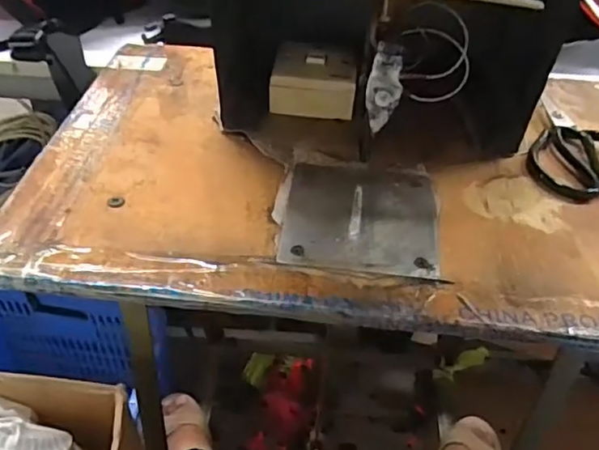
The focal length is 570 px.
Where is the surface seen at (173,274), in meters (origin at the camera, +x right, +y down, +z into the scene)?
(-0.094, 0.037, 0.429)

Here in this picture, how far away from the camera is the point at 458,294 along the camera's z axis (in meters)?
0.43

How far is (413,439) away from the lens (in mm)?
1106

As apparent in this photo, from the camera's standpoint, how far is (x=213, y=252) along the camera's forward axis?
0.45 m

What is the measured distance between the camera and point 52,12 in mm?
816

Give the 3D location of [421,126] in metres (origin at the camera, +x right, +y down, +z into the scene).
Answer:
(0.126, -0.102, 0.592)

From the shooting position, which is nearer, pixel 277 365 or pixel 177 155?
pixel 177 155

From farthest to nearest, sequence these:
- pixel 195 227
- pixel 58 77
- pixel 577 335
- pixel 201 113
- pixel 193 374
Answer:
pixel 193 374, pixel 58 77, pixel 201 113, pixel 195 227, pixel 577 335

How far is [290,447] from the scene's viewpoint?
3.693ft

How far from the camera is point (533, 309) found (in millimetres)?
417

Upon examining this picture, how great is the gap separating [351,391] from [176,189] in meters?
0.84

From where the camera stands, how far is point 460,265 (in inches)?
17.63

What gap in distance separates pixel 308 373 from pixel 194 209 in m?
0.76

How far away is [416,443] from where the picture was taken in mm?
1101

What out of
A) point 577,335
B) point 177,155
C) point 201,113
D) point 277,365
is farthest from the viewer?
point 277,365

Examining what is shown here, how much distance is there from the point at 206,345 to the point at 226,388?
0.17 meters

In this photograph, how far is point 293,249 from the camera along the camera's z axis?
17.78 inches

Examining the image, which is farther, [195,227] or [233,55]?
[233,55]

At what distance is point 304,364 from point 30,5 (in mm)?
807

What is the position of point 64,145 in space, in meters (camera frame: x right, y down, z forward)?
(-0.226, -0.077, 0.549)

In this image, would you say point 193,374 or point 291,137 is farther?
point 193,374

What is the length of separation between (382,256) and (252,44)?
11.75 inches

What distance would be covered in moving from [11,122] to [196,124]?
3.234 feet
